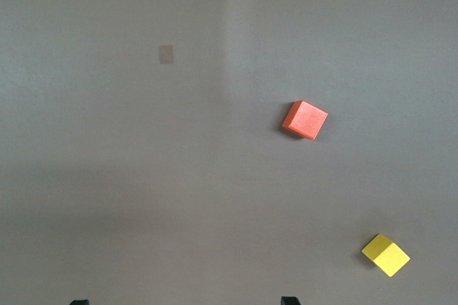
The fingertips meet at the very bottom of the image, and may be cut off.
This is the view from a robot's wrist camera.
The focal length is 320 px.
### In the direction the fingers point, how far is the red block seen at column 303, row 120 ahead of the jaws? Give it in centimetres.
37.0 cm

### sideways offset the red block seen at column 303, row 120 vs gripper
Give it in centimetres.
right 16.5 cm

